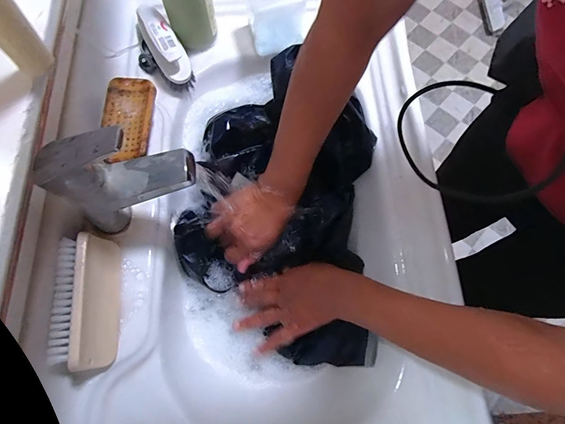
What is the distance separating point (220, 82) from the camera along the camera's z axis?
0.582 metres

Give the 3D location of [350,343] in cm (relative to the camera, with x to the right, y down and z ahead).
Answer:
(9.0, 17.3, 47.4)

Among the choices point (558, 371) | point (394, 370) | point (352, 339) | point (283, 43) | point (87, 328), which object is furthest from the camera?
point (283, 43)

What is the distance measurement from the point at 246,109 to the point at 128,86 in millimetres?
167

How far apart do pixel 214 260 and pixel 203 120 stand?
0.732 ft

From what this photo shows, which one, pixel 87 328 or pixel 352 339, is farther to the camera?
pixel 352 339

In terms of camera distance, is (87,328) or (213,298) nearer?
(87,328)

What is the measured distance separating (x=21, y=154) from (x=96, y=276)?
0.798ft

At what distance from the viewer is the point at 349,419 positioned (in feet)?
1.338

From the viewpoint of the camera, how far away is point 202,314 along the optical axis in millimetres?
514

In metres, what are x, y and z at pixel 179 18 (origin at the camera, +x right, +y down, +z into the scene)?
(-0.145, -0.275, 0.509)

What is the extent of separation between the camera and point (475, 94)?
5.072ft

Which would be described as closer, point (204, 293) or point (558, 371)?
point (558, 371)

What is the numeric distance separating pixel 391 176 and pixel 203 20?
1.176 ft

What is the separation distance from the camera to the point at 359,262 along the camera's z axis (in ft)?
1.703

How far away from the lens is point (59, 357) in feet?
1.143

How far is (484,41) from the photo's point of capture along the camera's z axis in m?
1.595

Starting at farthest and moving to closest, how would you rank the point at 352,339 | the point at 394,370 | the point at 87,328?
the point at 352,339
the point at 394,370
the point at 87,328

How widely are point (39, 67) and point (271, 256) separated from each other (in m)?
0.371

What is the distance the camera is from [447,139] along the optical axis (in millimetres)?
1437

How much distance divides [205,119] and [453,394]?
19.59 inches

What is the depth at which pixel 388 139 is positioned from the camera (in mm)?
507

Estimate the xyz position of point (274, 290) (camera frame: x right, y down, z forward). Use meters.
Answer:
(-0.010, 0.106, 0.485)
